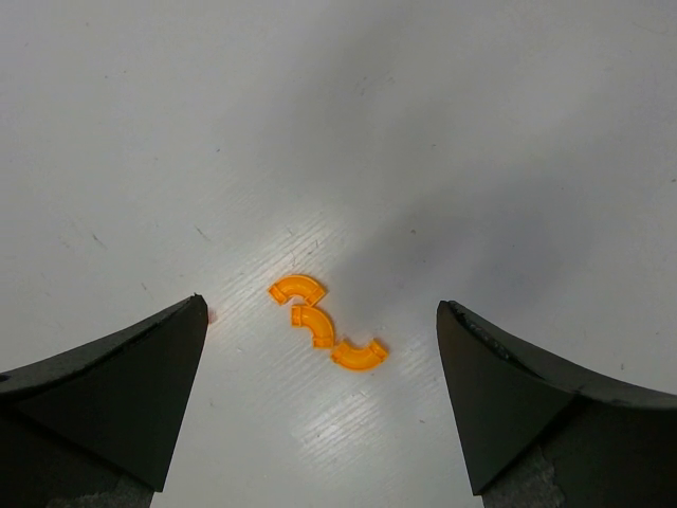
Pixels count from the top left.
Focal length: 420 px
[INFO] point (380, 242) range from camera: 0.307 metres
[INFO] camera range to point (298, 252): 0.313 metres
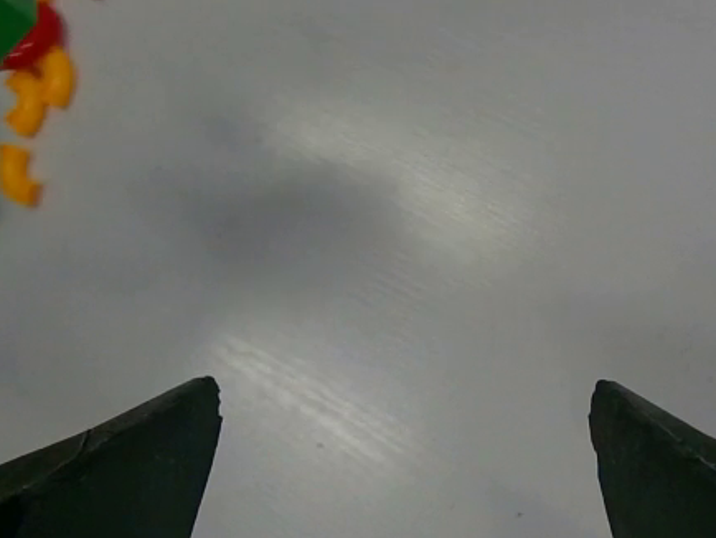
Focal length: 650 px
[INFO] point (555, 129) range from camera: 0.309 metres
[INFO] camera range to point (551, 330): 0.298 metres
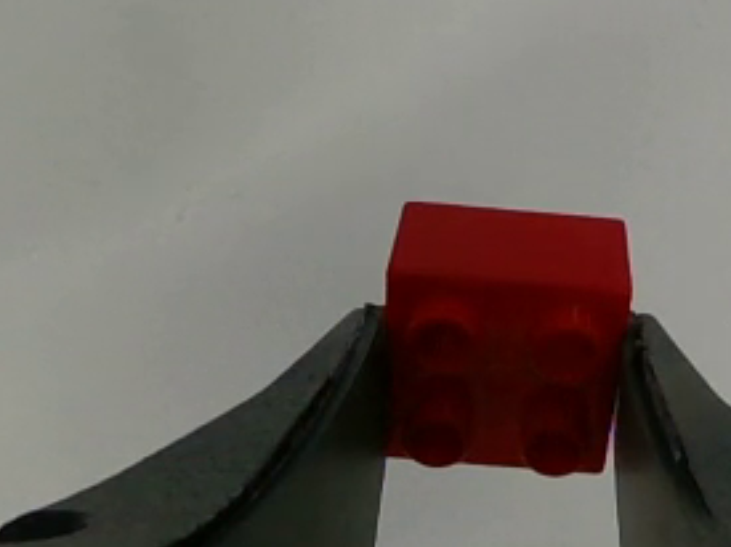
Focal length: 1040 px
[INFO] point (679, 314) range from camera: 0.456 metres
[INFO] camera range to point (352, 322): 0.140 metres
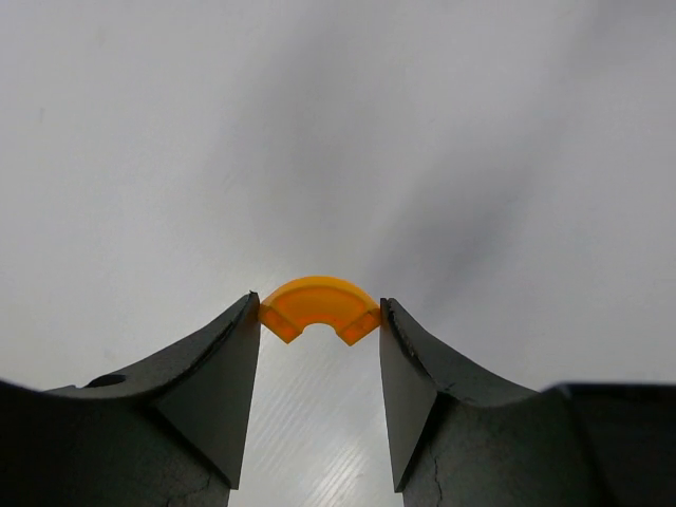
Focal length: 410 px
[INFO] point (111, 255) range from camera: 0.330 metres
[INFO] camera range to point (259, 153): 0.332 metres
